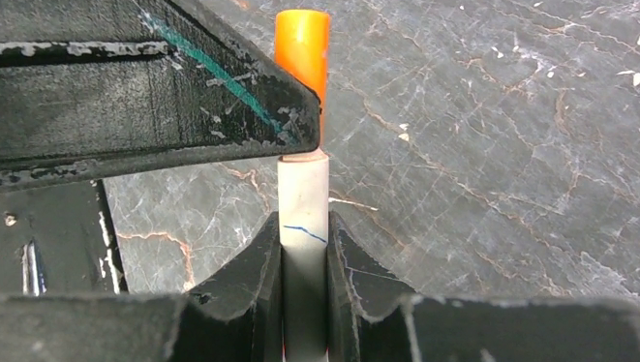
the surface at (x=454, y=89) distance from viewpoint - 260 millimeters
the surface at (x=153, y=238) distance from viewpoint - 288 millimeters
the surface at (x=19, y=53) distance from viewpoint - 71 millimeters
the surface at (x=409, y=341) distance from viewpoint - 35 millimeters
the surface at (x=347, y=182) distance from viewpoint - 259 millimeters
